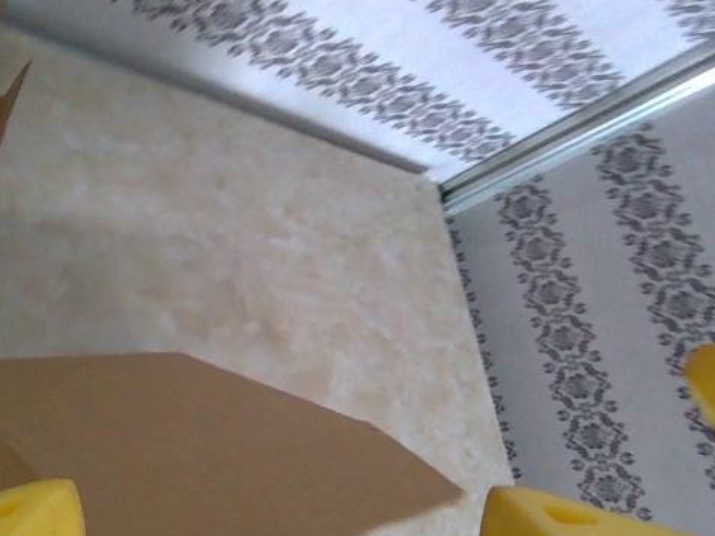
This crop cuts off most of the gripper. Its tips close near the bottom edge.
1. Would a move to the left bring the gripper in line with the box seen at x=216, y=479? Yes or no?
yes
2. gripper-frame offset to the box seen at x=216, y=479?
left by 2.3 cm, down by 7.3 cm and forward by 8.6 cm
